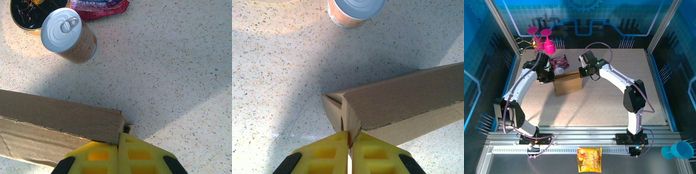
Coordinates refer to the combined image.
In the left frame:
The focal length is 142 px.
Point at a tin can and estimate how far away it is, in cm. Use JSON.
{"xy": [69, 34], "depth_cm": 22.0}
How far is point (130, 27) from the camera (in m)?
0.26
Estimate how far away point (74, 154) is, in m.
0.07
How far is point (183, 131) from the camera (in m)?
0.22
